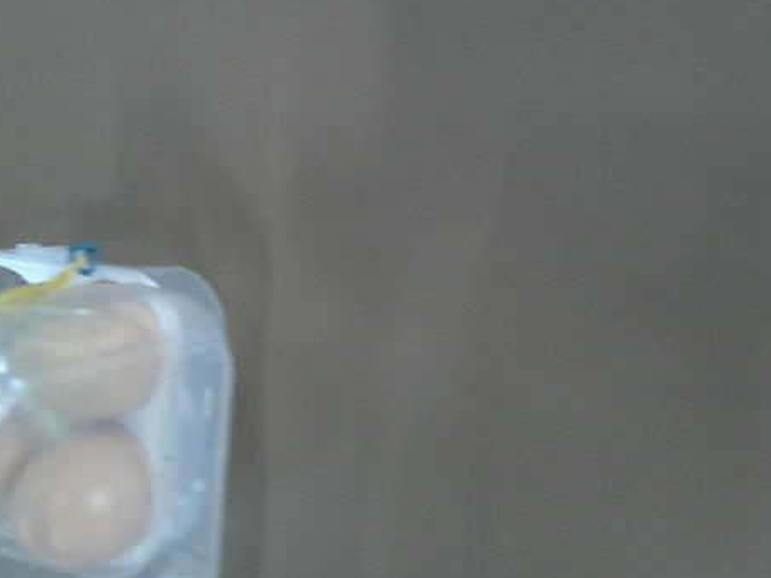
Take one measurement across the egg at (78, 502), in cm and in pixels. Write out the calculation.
True size ≈ 4.3 cm
Edges: (14, 526), (151, 477)
Apparent size = √((151 - 14)² + (526 - 477)²) = 145 px
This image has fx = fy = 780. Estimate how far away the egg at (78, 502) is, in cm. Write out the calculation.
Depth = focal length × true size / apparent size = 780 × 4.3 / 145 = 23.1 cm
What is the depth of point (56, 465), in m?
0.24
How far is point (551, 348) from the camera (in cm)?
24.6
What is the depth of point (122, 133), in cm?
29.0
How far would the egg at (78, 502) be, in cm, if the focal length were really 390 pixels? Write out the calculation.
Depth = focal length × true size / apparent size = 390 × 4.3 / 145 = 11.6 cm
